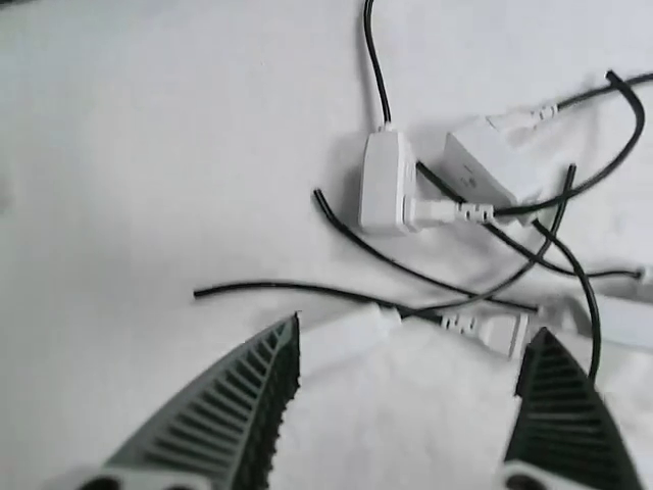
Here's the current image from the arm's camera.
the depth at the spot at pixel x=235, y=450? Round it. Say it as you would aloud.
Answer:
Three inches.
Camera distance of the plug at x=443, y=213? Round it. Say it as you would aloud.
Answer:
Eight inches.
Would the spot at pixel x=455, y=54 be more than 5.5 inches from the camera in this shot? Yes or no?
Answer:
Yes.
At what distance from the camera does the spot at pixel x=76, y=25 appear? Round it. Say it as you would aloud.
Answer:
Nine inches.
Please tell me the depth of the spot at pixel x=180, y=374 as seen from the camera. Round it. Say it as you would aloud.
Answer:
Nine inches.
